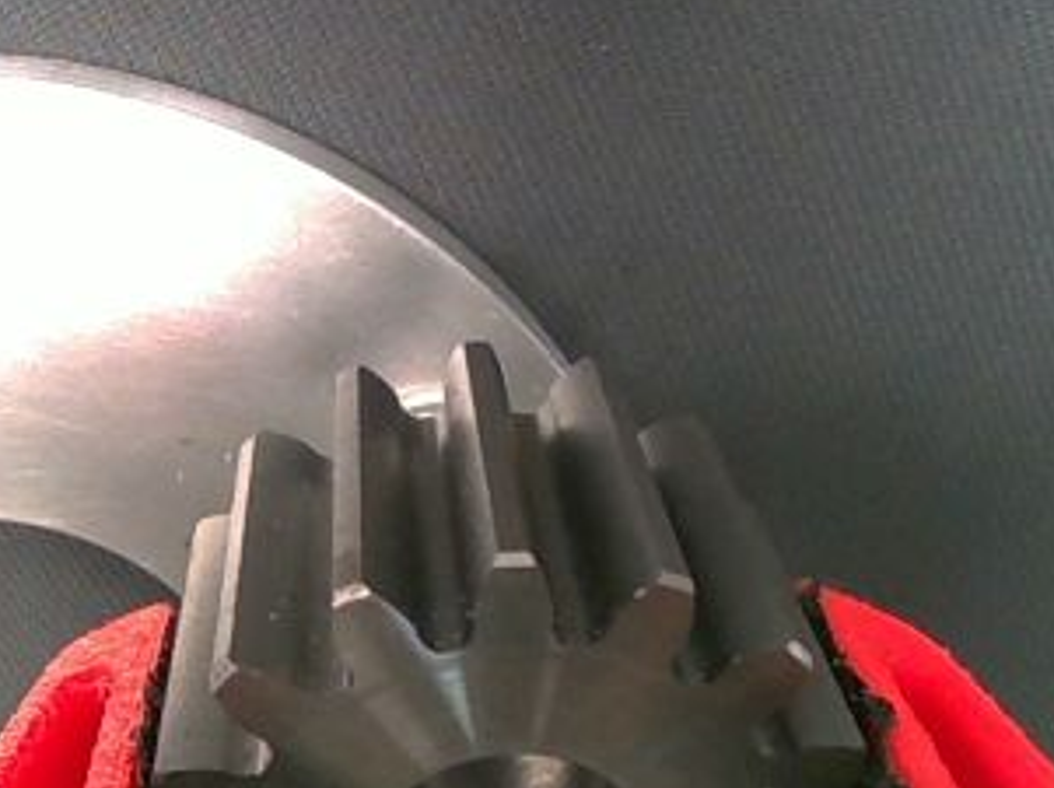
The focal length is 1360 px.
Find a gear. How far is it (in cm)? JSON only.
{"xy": [505, 723], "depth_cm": 7.5}
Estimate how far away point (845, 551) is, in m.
0.14
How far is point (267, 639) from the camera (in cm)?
7.6
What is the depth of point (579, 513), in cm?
8.2
